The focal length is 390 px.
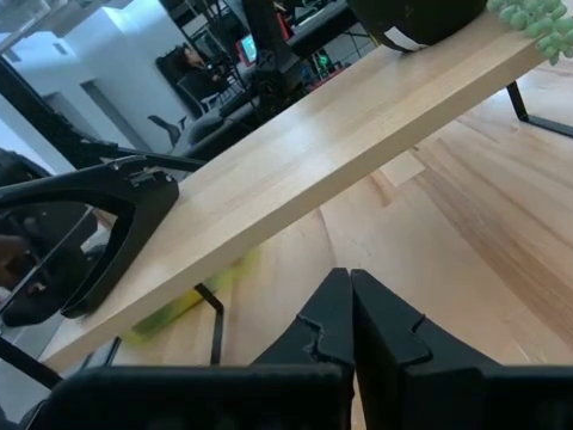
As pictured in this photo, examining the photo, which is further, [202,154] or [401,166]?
[202,154]

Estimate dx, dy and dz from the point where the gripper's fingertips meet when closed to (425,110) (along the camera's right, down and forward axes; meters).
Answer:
(0.050, -0.071, 0.079)

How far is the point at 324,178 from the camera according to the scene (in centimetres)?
19.6

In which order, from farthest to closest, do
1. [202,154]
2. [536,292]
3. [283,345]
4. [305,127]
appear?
1. [202,154]
2. [305,127]
3. [536,292]
4. [283,345]

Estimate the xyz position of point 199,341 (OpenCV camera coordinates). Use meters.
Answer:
(-0.094, 0.138, 0.432)

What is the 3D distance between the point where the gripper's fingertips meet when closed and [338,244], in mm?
314

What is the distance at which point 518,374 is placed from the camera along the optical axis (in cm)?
3.4

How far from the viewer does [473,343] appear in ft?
0.782

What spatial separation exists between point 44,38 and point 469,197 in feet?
14.651

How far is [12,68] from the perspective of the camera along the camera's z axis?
65.6 centimetres

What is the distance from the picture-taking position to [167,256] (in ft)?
0.801

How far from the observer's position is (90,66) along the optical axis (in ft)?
12.831

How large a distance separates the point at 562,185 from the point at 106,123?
4360 mm

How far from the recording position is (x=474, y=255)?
29.4 cm

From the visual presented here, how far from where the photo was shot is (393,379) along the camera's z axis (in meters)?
0.066

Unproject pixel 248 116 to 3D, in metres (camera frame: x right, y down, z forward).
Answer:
(-0.108, -0.289, 1.161)

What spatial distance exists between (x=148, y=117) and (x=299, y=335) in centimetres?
449.1

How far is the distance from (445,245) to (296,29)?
1.132m

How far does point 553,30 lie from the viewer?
16.2cm

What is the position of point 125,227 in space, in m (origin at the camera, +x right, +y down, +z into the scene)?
(-0.115, 0.009, 0.290)

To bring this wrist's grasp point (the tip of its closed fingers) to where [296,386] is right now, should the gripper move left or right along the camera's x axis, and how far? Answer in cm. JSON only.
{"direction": "left", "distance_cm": 1.8}

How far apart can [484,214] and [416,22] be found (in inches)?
6.59

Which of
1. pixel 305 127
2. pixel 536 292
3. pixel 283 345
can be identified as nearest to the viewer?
pixel 283 345

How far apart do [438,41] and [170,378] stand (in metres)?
0.286

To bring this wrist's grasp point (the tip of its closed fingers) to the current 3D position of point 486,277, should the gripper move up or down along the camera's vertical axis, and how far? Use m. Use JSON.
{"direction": "down", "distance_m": 0.026}

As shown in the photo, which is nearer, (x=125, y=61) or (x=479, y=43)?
(x=479, y=43)
